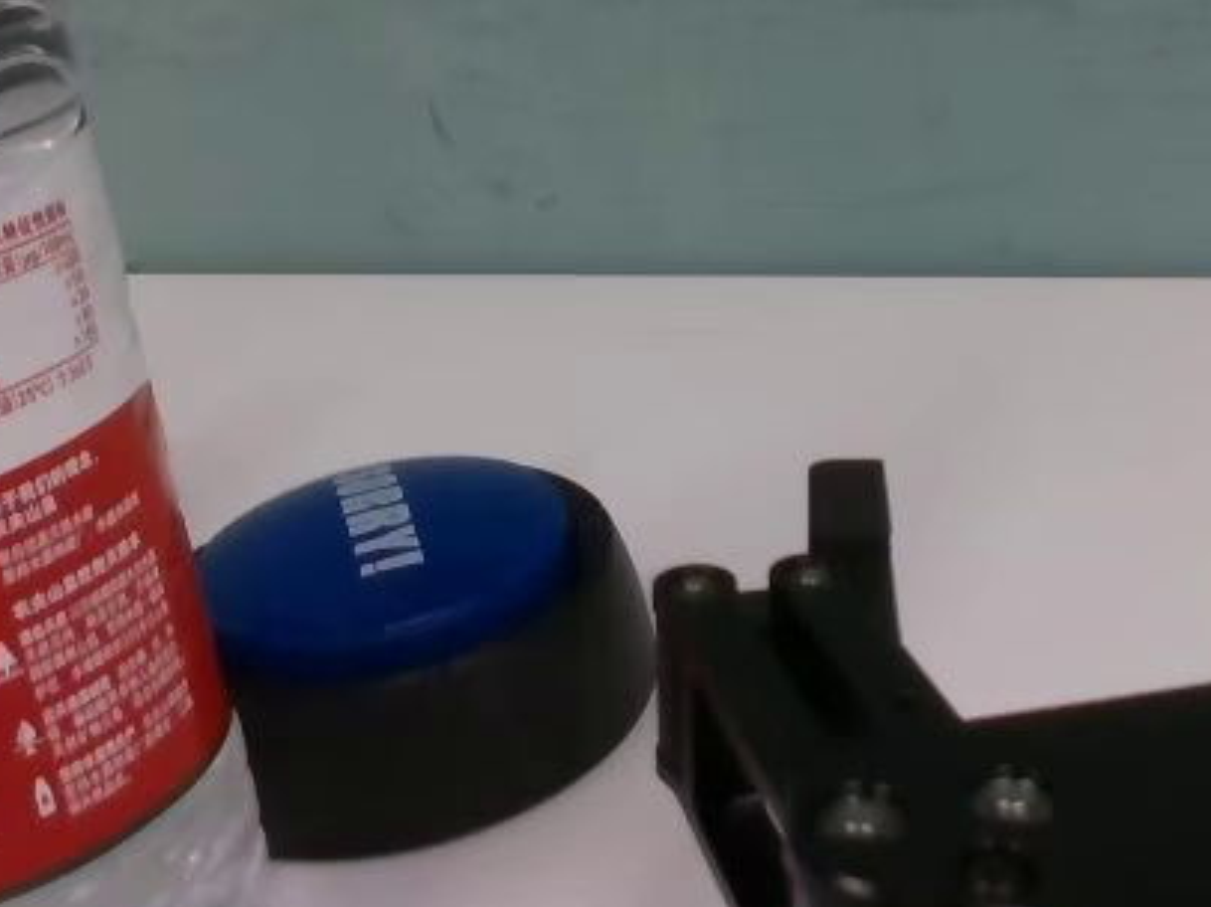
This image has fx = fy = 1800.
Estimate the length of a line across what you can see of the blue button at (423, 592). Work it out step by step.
Actual span ≈ 6.9 cm
Edges: (391, 462), (482, 830)
Span in the image = √((482 - 391)² + (830 - 462)²) = 379 px
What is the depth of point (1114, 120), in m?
0.482
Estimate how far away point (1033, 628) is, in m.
0.337
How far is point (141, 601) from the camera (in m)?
0.234
